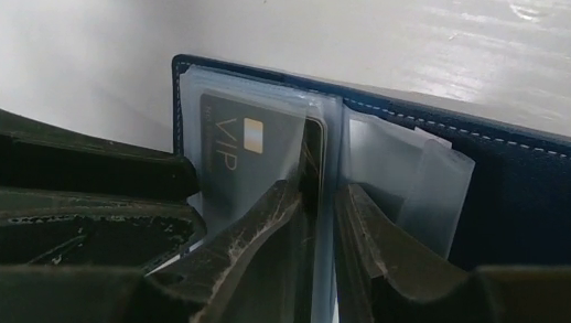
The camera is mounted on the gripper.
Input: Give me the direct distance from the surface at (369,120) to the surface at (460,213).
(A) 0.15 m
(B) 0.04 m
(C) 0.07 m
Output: (B)
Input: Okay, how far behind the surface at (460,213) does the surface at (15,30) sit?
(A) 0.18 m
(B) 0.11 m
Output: (A)
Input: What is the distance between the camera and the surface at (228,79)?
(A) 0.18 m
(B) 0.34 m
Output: (A)
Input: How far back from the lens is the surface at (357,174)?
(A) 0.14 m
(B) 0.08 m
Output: (A)
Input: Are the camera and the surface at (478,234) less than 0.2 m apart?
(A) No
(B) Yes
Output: (B)
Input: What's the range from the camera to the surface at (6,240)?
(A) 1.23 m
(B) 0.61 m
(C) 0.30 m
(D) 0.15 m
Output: (D)
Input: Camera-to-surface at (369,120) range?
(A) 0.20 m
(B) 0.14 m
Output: (B)
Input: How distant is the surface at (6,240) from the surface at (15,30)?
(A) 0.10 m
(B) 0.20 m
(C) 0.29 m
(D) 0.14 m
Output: (B)
